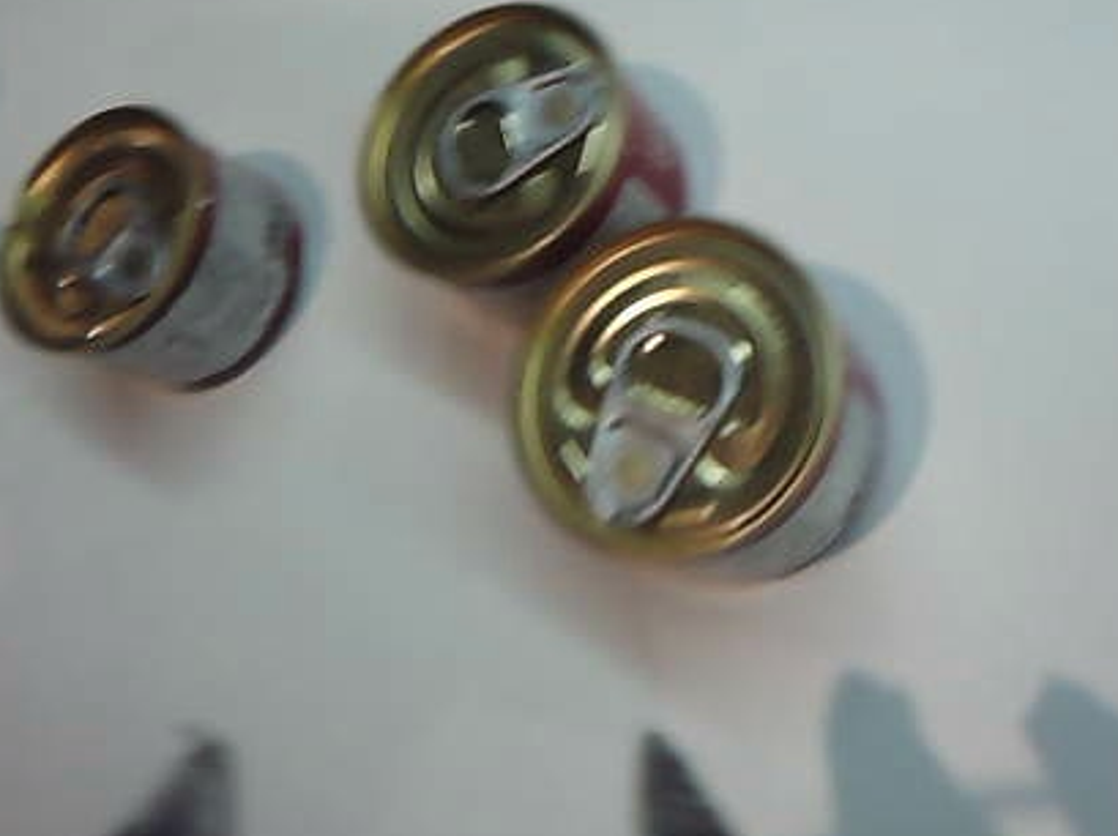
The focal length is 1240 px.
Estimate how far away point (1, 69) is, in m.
0.36
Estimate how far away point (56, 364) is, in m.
0.31
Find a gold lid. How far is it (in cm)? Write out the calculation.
Position in the image: (682, 394)
Edges: (634, 552), (728, 224)
Size in the image = √((728 − 634)² + (552 − 224)²) = 341 px
Physical size ≈ 5.3 cm
Distance from the camera = focal length × physical size ÷ size in the image = 1240 × 5.3 ÷ 341 = 19.3 cm
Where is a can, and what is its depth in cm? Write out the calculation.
Position in the image: (146, 252)
Edges: (17, 202), (294, 294)
Size in the image = √((294 − 17)² + (294 − 202)²) = 292 px
Physical size ≈ 6.3 cm
Distance from the camera = focal length × physical size ÷ size in the image = 1240 × 6.3 ÷ 292 = 26.8 cm
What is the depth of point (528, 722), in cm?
22.5
